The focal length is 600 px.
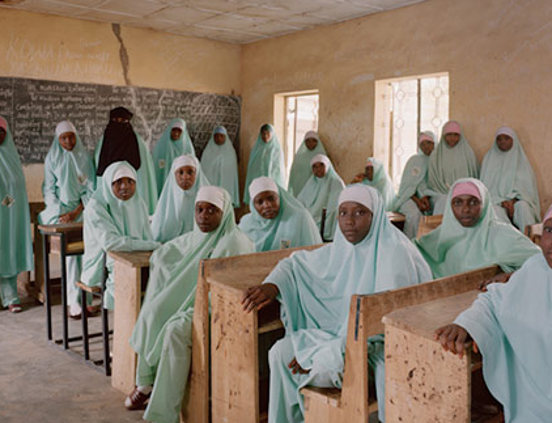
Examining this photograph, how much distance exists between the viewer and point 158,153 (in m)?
7.76

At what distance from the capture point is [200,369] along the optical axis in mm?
3003

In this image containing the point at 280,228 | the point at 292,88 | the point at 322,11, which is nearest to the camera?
the point at 280,228

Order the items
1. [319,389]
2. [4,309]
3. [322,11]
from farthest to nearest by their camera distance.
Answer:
1. [322,11]
2. [4,309]
3. [319,389]

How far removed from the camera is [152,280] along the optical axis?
3327 mm

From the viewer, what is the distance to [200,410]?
3.01 m

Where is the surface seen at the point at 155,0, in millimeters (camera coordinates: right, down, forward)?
(-1304, -2270, 6429)

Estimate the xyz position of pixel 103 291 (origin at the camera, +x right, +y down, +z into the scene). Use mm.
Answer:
(-1146, 532, 3962)

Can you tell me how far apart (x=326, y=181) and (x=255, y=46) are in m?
2.89

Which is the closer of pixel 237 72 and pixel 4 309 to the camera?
pixel 4 309

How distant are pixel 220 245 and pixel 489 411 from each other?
1627 mm

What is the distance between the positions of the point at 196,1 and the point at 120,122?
61.9 inches

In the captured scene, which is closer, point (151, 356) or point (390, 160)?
point (151, 356)

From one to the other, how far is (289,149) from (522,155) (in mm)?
3763

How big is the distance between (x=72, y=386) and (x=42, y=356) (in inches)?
26.5

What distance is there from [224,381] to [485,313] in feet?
4.27

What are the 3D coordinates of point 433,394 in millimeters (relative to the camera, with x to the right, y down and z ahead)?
(515, 601, 2025)

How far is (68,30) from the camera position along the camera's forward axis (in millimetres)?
7133

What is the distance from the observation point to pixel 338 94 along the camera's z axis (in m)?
7.60

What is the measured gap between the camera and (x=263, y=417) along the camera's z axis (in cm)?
291

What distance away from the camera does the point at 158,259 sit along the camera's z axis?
3356 mm

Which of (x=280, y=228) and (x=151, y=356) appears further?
(x=280, y=228)

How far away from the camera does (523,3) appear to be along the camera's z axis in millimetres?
5822
